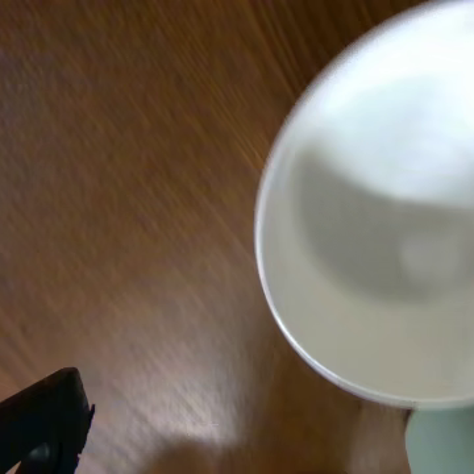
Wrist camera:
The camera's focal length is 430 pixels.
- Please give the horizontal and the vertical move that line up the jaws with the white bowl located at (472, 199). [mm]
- Right 67mm and up 14mm
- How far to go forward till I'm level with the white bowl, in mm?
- About 81mm
